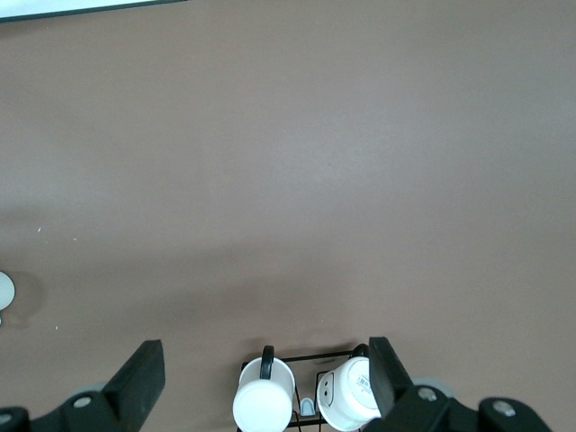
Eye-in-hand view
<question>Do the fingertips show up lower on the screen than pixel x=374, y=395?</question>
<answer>no</answer>
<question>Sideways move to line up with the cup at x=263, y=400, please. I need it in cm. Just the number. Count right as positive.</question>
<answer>-2.7</answer>
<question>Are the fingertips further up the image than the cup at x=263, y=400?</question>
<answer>yes</answer>
